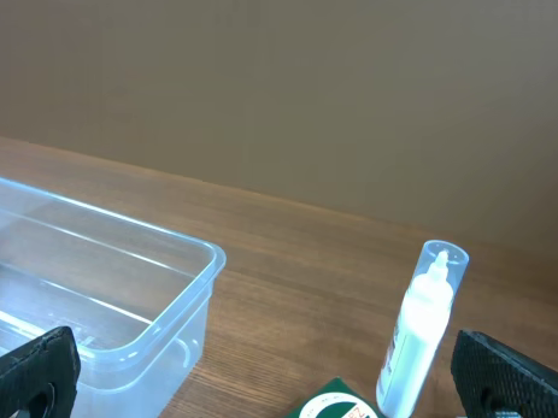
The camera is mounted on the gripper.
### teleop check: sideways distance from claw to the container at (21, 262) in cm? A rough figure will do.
Left 26 centimetres.

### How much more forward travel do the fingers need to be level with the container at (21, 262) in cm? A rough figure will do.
~26 centimetres.

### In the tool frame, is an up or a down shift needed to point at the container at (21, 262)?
Down.

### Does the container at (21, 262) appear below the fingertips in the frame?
No.

